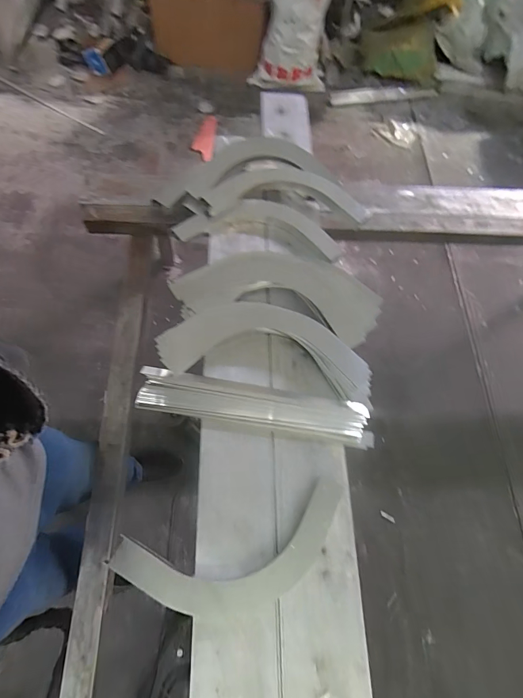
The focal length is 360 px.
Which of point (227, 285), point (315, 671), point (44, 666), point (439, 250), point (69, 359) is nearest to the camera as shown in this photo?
point (315, 671)

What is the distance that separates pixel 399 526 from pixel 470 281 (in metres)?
1.222

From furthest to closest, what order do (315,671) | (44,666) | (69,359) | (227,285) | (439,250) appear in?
(439,250) > (69,359) > (44,666) > (227,285) > (315,671)

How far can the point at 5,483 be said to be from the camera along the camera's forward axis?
0.437 m

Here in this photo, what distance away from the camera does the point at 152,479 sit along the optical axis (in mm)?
1241

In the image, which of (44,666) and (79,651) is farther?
(44,666)

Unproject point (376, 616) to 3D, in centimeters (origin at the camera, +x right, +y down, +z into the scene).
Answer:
(35.8, 85.3, 119.0)

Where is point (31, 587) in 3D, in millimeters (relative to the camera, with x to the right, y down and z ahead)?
(-380, 389, 572)

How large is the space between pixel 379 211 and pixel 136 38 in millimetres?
2019

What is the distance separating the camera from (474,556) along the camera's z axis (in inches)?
51.04

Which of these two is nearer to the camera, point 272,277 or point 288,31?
point 272,277

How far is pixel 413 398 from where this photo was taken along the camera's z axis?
56.97 inches

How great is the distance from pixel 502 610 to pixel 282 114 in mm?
1733

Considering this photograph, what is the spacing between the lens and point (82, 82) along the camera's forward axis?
1.940 meters

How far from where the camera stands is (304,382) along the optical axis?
0.810 metres

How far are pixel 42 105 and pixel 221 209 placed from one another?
1.734 metres

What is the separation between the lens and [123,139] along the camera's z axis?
1.804 m

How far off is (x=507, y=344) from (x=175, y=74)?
2358 millimetres

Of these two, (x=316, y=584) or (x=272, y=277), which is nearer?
(x=316, y=584)

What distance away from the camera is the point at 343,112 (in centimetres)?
212.9

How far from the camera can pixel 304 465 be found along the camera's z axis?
73.9cm

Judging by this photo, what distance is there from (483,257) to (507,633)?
1.495m

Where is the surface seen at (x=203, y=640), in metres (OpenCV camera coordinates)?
(-0.106, 0.503, 0.626)
